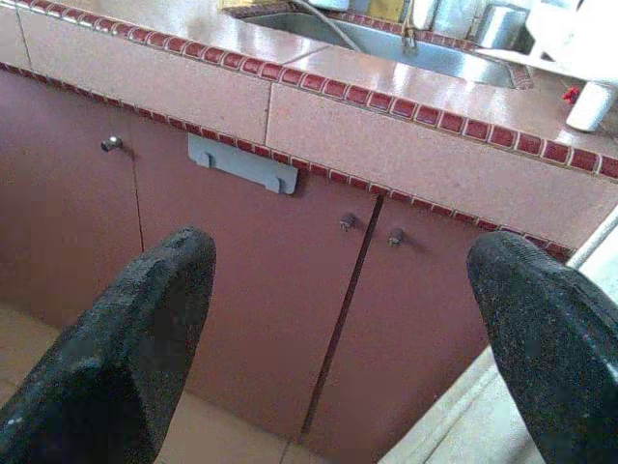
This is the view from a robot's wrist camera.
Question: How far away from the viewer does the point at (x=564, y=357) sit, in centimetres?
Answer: 6

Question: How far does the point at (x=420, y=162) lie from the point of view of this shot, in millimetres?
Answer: 313

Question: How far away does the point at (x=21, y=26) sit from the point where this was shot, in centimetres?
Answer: 40

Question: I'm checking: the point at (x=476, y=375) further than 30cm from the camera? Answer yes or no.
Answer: yes

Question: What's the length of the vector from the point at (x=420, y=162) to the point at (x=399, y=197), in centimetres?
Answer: 4

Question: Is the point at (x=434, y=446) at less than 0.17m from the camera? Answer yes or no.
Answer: no

